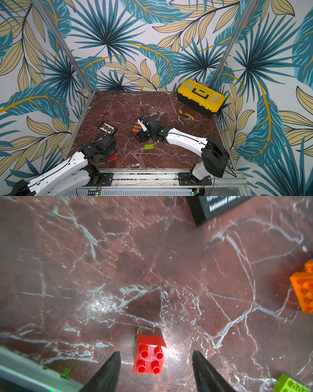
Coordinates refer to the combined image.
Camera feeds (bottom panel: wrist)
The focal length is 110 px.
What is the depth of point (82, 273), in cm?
11.3
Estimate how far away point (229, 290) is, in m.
0.14
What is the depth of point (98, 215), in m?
0.11
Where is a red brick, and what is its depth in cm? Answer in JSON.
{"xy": [149, 355], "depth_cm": 11.5}
